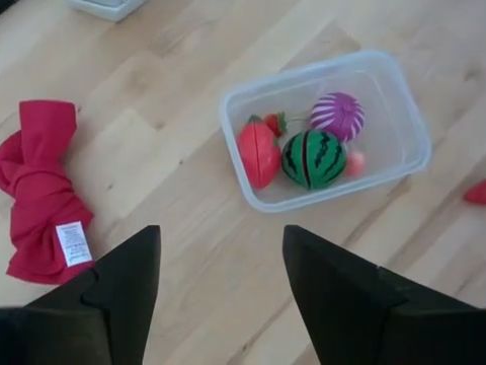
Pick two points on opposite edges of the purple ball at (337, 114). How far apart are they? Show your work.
True size ~ 5.4 cm
Edge pixels: (314, 104), (362, 126)
Apparent size = sqrt((362 - 314)**2 + (126 - 104)**2) = 53 px
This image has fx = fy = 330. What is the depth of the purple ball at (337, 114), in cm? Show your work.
Distance from the camera = focal length * true size / apparent size = 330 * 5.4 / 53 = 33.6 cm
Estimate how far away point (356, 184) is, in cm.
28.6
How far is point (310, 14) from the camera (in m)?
0.403
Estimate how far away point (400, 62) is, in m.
0.390
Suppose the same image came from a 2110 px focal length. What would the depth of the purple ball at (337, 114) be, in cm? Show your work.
Distance from the camera = focal length * true size / apparent size = 2110 * 5.4 / 53 = 215.0 cm
